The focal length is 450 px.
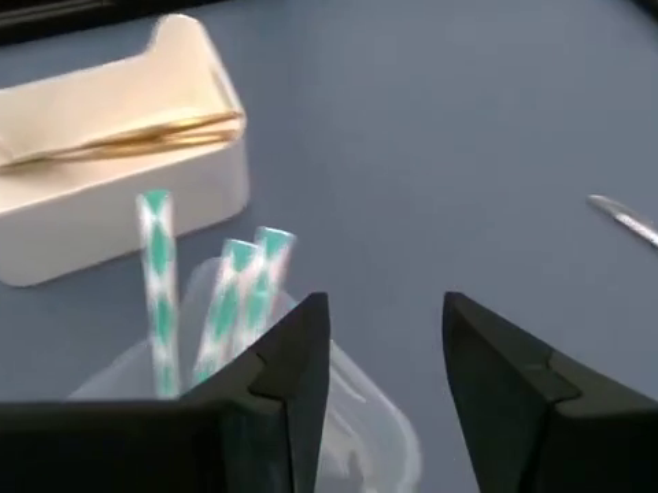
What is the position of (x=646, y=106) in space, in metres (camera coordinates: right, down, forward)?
(0.290, -0.128, 0.395)

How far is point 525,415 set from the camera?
0.067 meters

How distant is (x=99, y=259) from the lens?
12.07 inches

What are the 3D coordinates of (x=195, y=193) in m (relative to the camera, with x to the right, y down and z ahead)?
(-0.085, -0.034, 0.287)

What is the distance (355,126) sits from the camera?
38.1cm

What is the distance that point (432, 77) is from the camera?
414 mm

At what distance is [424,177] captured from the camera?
1.158 ft

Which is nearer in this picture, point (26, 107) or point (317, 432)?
point (317, 432)

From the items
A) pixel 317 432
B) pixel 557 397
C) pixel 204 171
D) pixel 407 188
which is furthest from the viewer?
pixel 407 188

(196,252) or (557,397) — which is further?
(196,252)

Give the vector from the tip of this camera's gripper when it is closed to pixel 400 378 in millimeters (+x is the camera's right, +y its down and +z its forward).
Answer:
(31, 63, 165)

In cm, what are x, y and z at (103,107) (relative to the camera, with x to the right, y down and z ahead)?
(-18.0, -11.1, 35.9)

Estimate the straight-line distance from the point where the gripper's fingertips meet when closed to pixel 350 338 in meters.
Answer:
0.183

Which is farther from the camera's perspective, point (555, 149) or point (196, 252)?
point (555, 149)

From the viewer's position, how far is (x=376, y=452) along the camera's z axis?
25.3 centimetres

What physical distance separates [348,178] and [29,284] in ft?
0.770

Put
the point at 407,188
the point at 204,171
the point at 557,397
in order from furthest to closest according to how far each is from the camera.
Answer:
the point at 407,188
the point at 204,171
the point at 557,397

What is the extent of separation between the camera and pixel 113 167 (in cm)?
33.1

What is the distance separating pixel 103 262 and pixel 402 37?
0.346 m

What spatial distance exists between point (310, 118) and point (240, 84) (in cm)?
7.9

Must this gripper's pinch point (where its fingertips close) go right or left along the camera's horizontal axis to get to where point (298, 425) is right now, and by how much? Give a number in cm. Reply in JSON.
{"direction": "left", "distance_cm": 1.8}

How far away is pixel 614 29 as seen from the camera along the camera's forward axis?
45.1 centimetres

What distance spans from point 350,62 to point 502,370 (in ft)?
1.323

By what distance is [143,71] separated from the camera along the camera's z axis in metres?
0.353

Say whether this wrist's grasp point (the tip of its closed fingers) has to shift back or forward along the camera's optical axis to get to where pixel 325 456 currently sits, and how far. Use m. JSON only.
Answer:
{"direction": "forward", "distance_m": 0.143}

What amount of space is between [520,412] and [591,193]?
0.336 m

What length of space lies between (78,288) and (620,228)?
394mm
